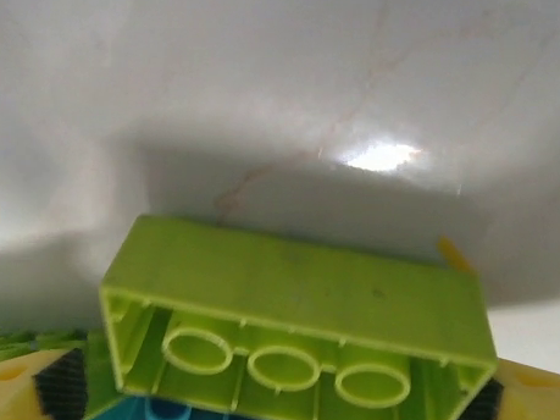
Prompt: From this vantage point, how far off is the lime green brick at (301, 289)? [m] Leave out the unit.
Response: 0.081

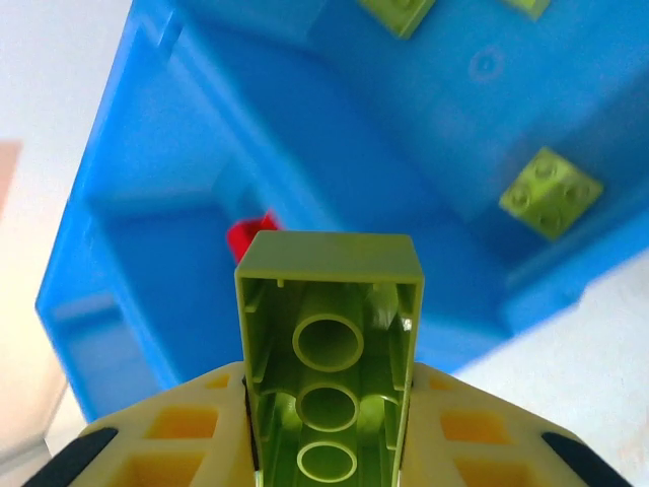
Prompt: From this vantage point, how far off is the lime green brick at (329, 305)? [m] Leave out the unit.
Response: 0.073

